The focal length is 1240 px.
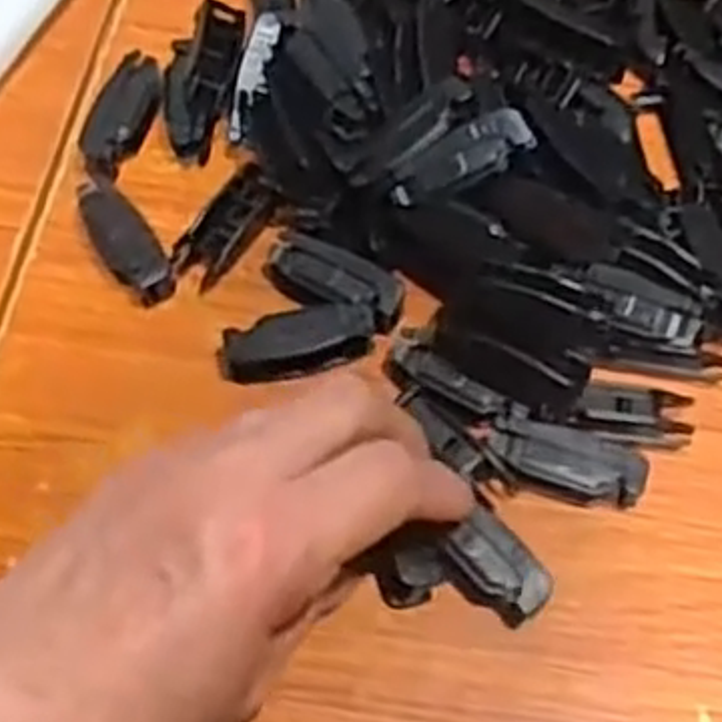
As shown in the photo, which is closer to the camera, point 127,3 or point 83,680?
point 83,680

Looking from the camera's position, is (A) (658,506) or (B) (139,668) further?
(A) (658,506)

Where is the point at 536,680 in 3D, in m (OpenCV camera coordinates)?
(0.051, 0.094, 0.366)

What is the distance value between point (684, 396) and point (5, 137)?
0.263 metres

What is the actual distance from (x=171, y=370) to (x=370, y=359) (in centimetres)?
6.8

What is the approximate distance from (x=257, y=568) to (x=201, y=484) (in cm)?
2.6

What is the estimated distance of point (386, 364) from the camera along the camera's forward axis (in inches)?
16.24

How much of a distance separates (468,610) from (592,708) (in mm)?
45

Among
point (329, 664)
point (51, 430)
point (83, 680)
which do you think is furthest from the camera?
point (51, 430)

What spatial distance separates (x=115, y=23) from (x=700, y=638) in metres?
0.314

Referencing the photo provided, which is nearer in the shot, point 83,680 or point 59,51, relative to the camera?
point 83,680

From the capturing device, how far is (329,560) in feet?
1.018

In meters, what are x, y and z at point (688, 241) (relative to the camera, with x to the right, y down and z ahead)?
(0.112, -0.041, 0.421)

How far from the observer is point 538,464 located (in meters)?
0.385

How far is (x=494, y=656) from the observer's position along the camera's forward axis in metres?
0.369

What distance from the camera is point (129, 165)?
1.493 ft

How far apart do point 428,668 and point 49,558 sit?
0.391 ft

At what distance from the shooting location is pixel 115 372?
1.380ft

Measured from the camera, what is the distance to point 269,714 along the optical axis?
1.188 feet

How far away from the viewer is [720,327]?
40.9 cm

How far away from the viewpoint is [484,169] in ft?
1.318

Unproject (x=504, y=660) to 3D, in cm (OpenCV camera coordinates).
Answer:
(4.2, 8.8, 36.8)

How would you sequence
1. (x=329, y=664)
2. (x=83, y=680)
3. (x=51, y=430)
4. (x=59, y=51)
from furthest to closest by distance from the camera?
(x=59, y=51)
(x=51, y=430)
(x=329, y=664)
(x=83, y=680)
